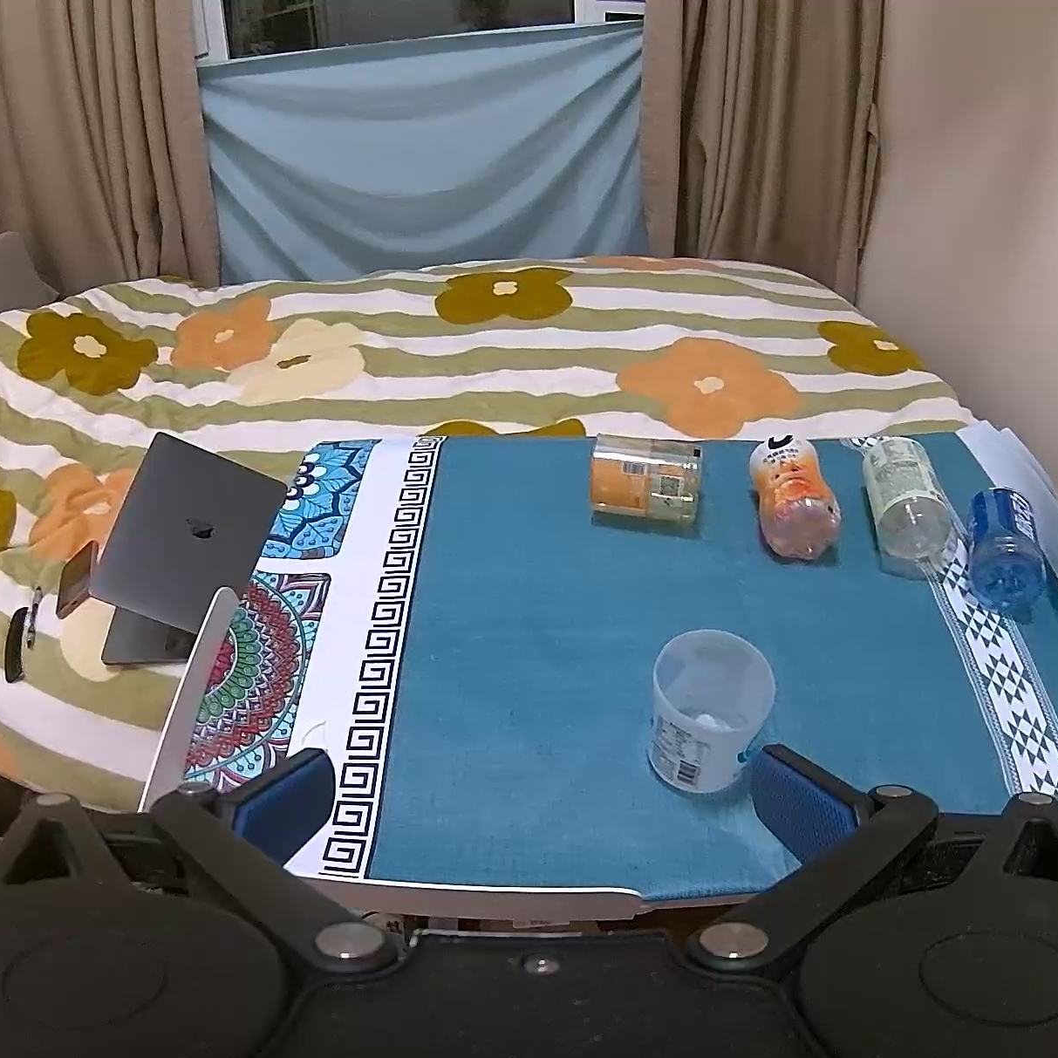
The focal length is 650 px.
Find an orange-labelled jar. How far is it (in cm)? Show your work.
Pixel: (648, 481)
Edges: (589, 476), (700, 487)
Apparent size = √((700 - 589)² + (487 - 476)²) = 112 px
Actual size ≈ 8.1 cm
Depth = focal length × actual size / apparent size = 650 × 8.1 / 112 = 47.0 cm
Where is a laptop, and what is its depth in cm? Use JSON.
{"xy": [184, 549], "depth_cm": 68.2}
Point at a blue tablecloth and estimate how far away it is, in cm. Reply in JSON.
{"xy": [555, 630], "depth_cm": 43.4}
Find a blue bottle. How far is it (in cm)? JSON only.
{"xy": [1006, 546], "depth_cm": 39.5}
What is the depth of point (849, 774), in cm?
35.0
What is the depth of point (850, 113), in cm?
109.5
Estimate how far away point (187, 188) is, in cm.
120.4
